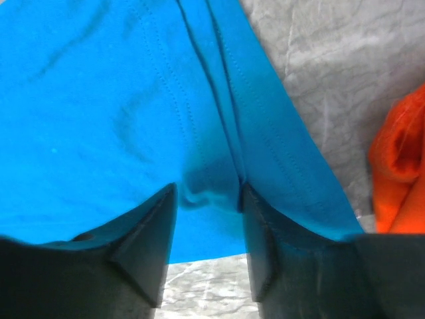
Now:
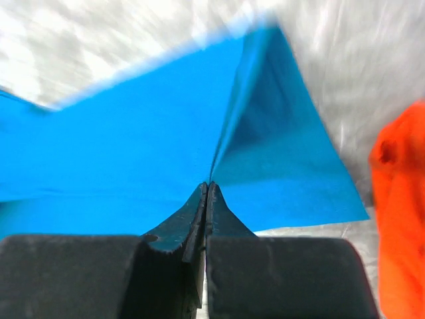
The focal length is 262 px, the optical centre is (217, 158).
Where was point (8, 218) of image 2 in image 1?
out of view
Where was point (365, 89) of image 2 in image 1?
[364, 36]
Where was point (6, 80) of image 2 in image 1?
out of view
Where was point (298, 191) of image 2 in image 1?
hidden
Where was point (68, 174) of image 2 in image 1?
out of view
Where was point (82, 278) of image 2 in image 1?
on the gripper
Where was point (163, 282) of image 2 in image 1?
on the gripper
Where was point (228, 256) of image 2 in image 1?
on the gripper
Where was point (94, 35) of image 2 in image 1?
out of view
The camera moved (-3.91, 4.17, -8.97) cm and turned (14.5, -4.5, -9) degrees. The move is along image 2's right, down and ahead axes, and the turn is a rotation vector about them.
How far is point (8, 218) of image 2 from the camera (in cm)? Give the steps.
Same point in image 1: out of view, so can't triangulate
Depth ≈ 37.0 cm
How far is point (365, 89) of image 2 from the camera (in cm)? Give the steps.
Same point in image 1: (364, 36)
Lens distortion: small
Without the rotation = (364, 36) rotated by (-14.5, 4.5, 9) degrees = (393, 130)
Disparity in y = 130 − 89 = 41 px
Pixels from centre = 130 − 158 = -28 px
Depth = (focal length × move down − pixels from centre × move ahead) / disparity = (262 × 4.17 − (-28) × (-8.97)) / 41 = (1092.54 − 251.16) / 41 = 841.38 / 41 = 20.5 cm
